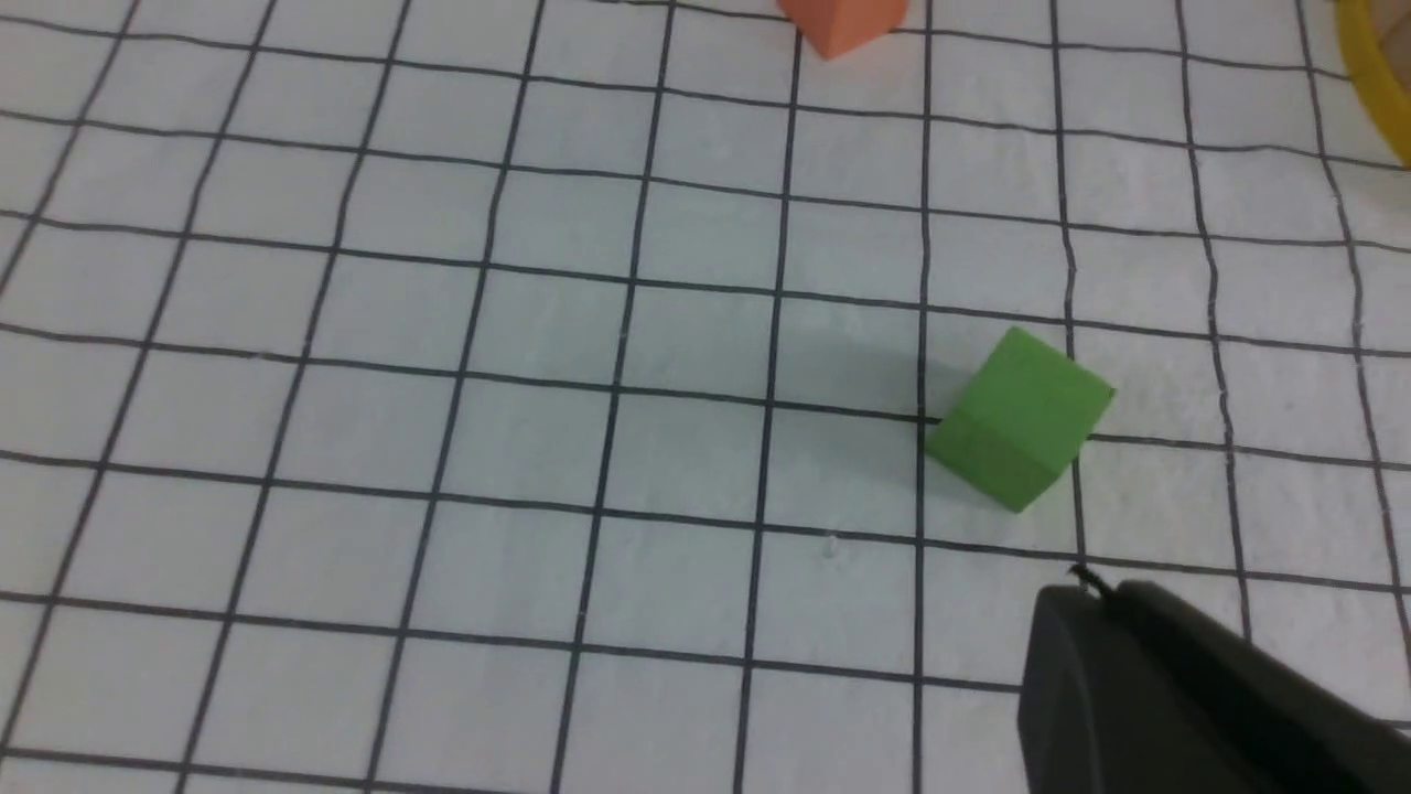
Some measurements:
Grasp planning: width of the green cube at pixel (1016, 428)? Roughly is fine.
0.03 meters
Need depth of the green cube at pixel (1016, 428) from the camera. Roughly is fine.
0.27 meters
